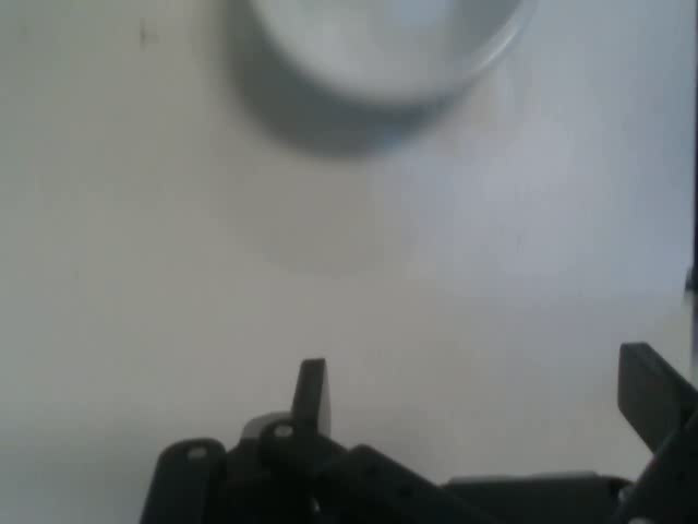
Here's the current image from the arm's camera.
Input: What is the distance between the camera and point column 670, row 277?
Output: 37cm
Input: Distance of point column 494, row 124 from the lens?
Output: 38cm
Input: Check: point column 344, row 149 nearer than 80cm to camera? (yes/no)
Output: yes
Input: distance camera point column 205, row 126
Output: 37cm
